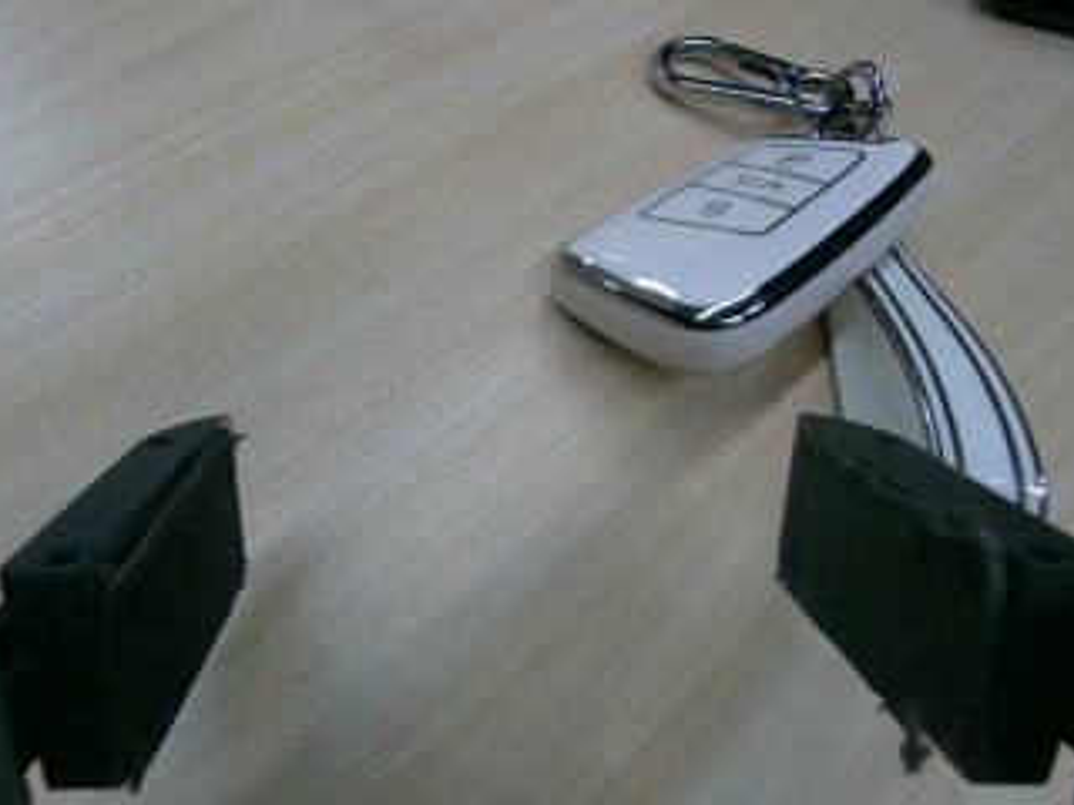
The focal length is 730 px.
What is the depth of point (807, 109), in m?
0.163
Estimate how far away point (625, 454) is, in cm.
12.7
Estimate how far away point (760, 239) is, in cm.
12.0
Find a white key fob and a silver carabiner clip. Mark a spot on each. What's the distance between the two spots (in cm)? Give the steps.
White key fob: pixel (719, 259), depth ≈ 11.9 cm
Silver carabiner clip: pixel (810, 92), depth ≈ 16.5 cm
Gap across the image ≈ 6.1 cm
Depth gap = 16.5 - 11.9 = 4.6 cm
Straight-line distance = √(gap across the image² + depth gap²) = √(6.1² + 4.6²) = 7.6 cm
